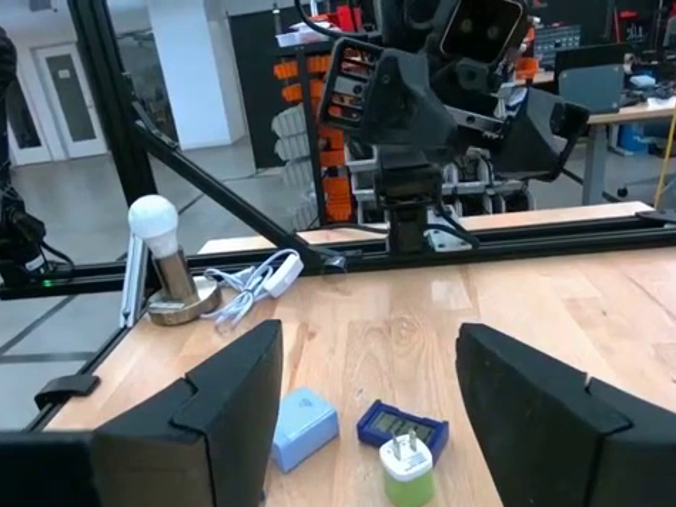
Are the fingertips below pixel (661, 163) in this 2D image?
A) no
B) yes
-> B
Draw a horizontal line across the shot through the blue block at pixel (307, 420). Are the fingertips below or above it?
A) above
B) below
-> A
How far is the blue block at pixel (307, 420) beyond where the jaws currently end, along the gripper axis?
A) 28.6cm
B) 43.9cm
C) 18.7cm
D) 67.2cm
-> C
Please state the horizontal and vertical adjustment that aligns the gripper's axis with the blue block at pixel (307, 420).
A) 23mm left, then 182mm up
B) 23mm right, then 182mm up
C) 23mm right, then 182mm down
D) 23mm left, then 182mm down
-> D
